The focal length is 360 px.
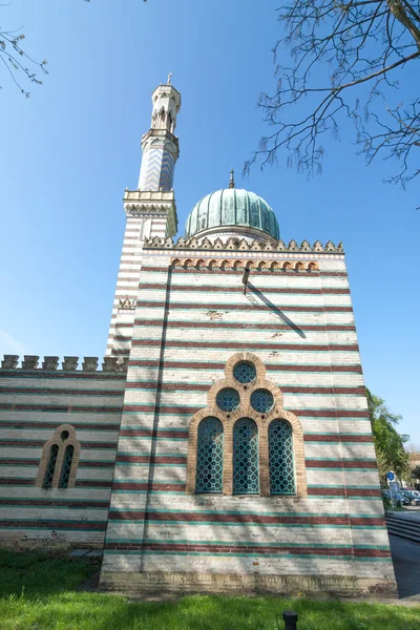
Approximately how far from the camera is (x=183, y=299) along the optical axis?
1100 centimetres

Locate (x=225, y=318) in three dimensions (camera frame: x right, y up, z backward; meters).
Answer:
(0.45, -0.11, -10.75)

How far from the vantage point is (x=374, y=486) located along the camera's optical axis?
8.89 metres

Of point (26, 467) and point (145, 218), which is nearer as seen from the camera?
point (26, 467)

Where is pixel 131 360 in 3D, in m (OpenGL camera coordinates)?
(-2.19, -1.28, -10.13)

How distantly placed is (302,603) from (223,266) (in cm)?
854

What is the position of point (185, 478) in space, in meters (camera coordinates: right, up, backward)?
(-0.62, -4.09, -9.06)

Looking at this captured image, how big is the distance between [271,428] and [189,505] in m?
2.82

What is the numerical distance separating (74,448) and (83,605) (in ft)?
20.9

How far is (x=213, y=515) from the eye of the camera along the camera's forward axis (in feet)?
28.8

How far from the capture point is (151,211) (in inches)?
803

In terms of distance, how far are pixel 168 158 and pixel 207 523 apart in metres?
20.3

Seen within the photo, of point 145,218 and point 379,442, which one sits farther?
point 379,442

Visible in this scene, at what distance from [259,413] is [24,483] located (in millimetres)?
8325

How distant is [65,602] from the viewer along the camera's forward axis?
22.5 ft

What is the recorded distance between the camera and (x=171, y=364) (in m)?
10.2

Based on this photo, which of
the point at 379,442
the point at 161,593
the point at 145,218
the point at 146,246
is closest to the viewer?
the point at 161,593

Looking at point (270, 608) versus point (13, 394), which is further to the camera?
point (13, 394)

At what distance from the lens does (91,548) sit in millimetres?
11398

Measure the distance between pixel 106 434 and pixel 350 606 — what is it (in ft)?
28.1

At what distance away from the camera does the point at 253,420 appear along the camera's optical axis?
9711mm

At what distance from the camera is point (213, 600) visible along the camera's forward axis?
7246 millimetres

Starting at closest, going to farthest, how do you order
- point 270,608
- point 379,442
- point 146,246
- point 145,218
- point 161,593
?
point 270,608, point 161,593, point 146,246, point 145,218, point 379,442
